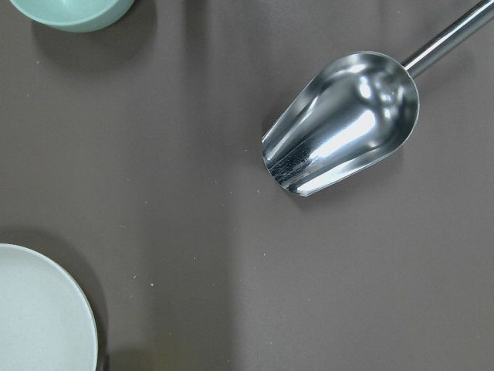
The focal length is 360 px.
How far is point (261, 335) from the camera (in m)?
0.352
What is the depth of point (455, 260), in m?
0.341
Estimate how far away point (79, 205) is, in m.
0.368
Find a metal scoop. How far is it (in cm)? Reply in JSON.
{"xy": [353, 115], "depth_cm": 33.1}
